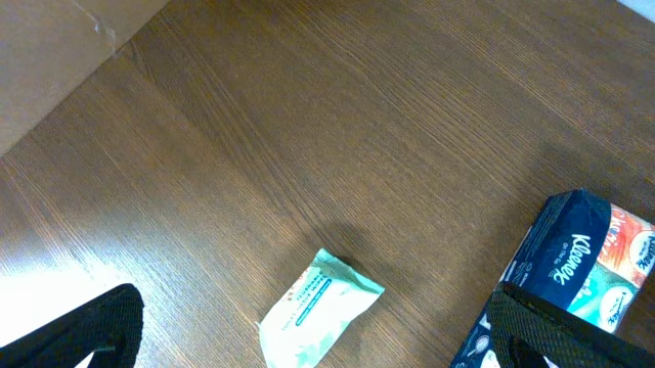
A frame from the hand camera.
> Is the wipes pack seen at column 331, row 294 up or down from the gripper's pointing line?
You'd move down.
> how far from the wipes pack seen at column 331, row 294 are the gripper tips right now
20.2 cm, roughly.
